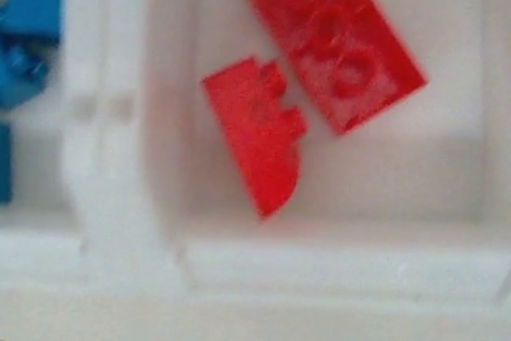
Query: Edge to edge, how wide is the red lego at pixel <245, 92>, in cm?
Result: Approx. 2 cm.
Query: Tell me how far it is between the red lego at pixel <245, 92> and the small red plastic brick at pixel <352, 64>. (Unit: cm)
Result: Approx. 4 cm.
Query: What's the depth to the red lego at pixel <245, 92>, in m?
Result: Approx. 0.18 m.
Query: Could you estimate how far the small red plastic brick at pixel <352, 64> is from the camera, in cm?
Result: Approx. 19 cm.
